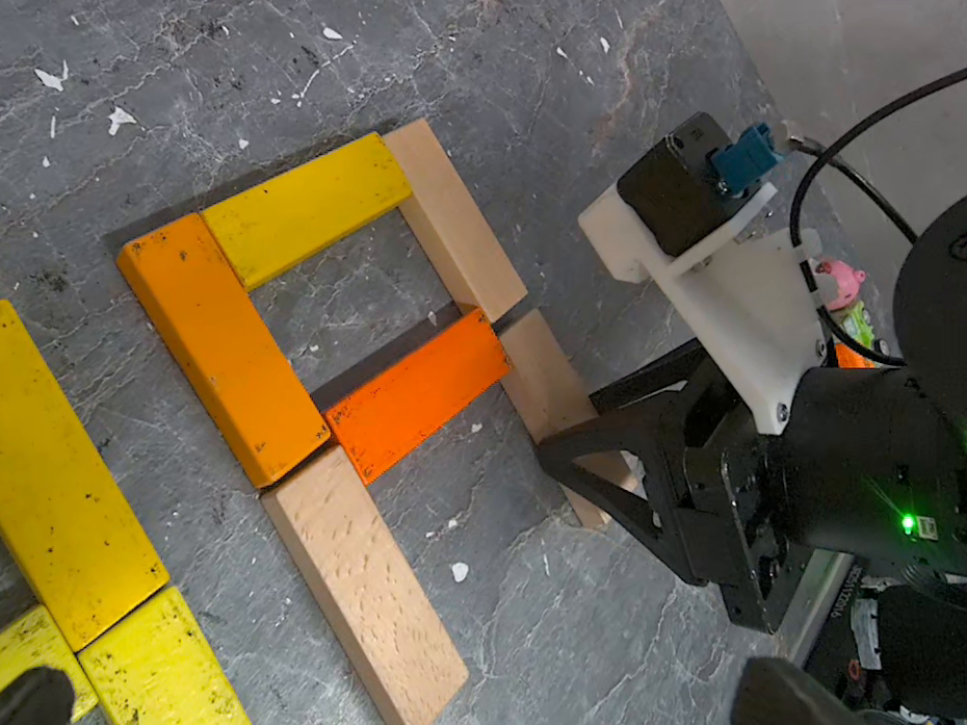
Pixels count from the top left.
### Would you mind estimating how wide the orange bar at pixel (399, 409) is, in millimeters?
28

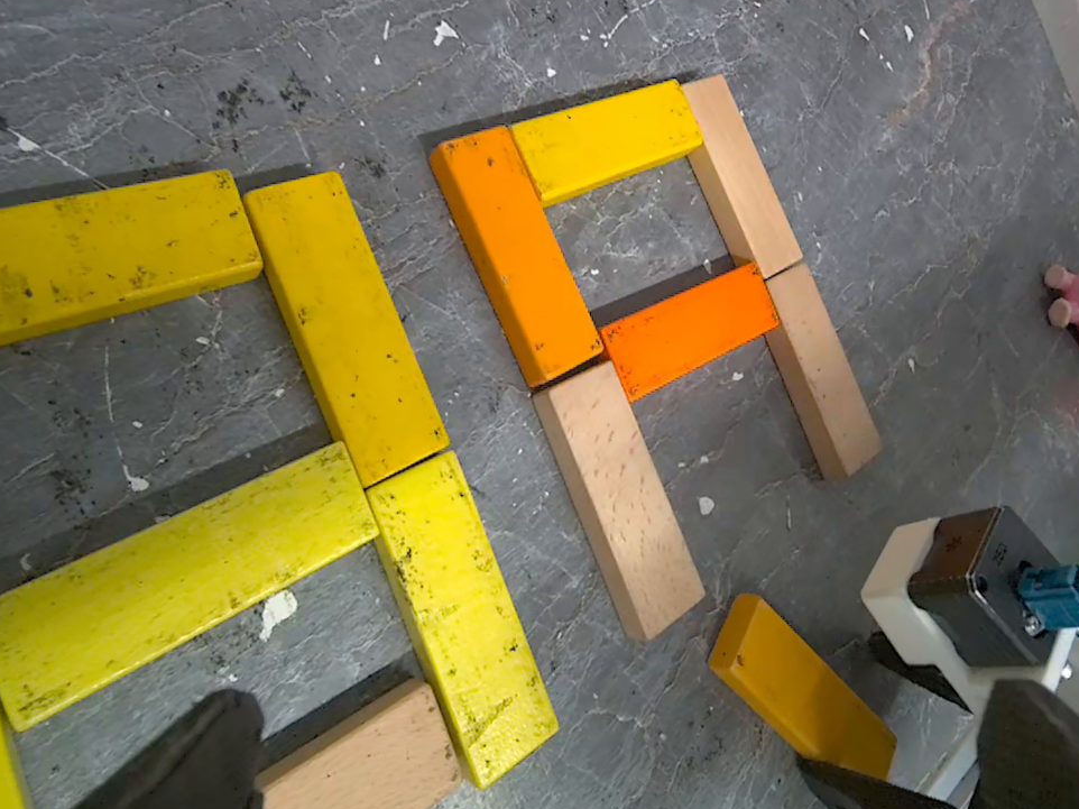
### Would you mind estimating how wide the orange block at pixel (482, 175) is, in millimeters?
31

